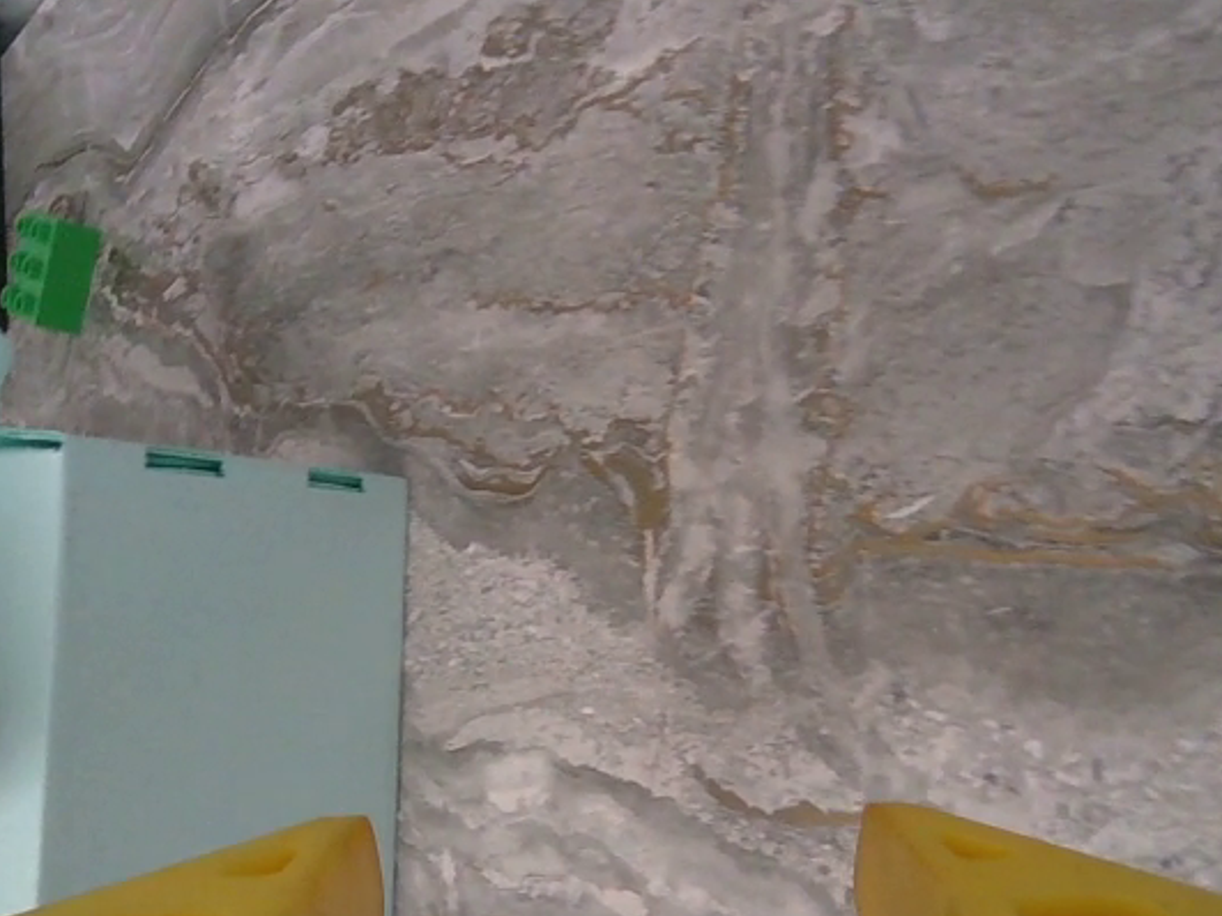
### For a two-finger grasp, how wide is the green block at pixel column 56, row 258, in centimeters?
3.5 centimeters or so.

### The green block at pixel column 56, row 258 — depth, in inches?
It's 15.2 inches away.

